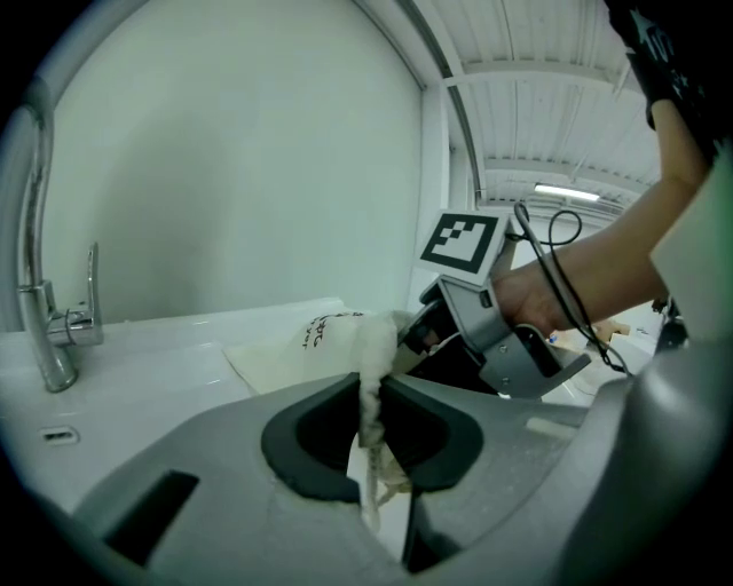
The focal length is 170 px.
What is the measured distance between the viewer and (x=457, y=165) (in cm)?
135.0

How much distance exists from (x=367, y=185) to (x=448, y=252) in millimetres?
620

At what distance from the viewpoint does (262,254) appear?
1.217 ft

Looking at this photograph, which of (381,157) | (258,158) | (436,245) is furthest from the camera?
(381,157)

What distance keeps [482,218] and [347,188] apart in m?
0.544

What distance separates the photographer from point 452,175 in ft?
4.545

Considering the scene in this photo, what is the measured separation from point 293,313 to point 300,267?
0.181m

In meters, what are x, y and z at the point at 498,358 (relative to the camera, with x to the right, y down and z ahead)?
(0.083, 0.043, 0.090)

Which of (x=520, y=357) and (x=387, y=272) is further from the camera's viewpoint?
(x=387, y=272)

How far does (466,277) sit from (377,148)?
0.788 meters

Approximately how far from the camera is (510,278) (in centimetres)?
10.6

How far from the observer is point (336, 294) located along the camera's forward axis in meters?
0.586

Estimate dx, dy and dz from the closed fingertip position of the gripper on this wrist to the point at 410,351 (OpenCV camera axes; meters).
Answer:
(0.025, -0.006, 0.016)

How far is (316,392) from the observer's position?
75 millimetres

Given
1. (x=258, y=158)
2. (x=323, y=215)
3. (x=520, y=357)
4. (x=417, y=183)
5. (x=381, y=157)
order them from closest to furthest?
(x=520, y=357) → (x=258, y=158) → (x=323, y=215) → (x=381, y=157) → (x=417, y=183)

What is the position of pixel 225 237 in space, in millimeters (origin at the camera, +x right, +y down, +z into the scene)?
(-300, -113, 296)

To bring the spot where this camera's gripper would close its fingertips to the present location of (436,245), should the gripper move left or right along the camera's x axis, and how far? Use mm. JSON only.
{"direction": "right", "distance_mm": 46}

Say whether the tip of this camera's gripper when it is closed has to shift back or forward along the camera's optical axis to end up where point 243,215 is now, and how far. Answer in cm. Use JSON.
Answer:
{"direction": "forward", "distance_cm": 20.8}

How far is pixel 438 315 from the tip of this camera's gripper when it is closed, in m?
0.057

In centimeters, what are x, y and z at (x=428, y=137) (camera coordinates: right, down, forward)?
(37.9, -94.3, 82.3)

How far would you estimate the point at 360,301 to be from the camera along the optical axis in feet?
2.278

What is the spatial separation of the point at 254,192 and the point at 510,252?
472mm

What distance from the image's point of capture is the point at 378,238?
2.333 ft

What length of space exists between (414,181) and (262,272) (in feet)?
2.955

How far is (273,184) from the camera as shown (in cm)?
35.3

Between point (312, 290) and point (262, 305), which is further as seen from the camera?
point (312, 290)

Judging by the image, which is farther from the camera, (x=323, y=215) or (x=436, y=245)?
(x=323, y=215)
